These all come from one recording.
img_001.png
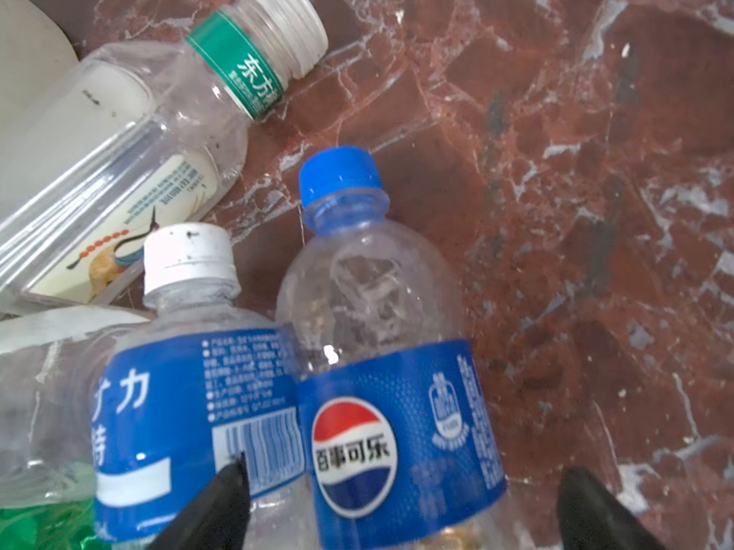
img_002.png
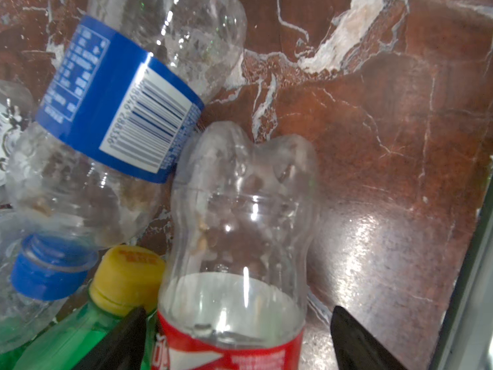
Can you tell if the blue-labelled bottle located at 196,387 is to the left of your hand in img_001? yes
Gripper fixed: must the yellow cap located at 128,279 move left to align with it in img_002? no
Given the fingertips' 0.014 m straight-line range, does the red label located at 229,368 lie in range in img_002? no
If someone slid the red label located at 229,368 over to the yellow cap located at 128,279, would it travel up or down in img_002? up
